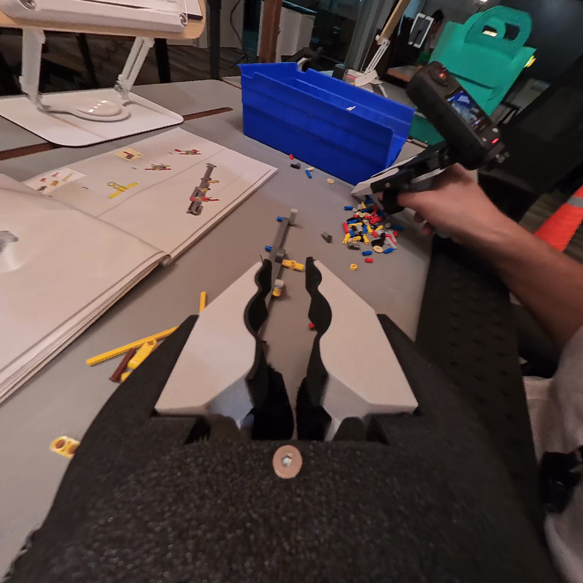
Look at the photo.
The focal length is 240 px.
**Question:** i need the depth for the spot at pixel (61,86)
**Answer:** about 170.3 cm

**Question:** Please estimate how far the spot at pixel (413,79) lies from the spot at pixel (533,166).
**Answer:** about 101.0 cm

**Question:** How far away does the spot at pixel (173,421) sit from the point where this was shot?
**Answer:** about 6.0 cm

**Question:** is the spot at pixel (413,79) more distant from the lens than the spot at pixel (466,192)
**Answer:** no

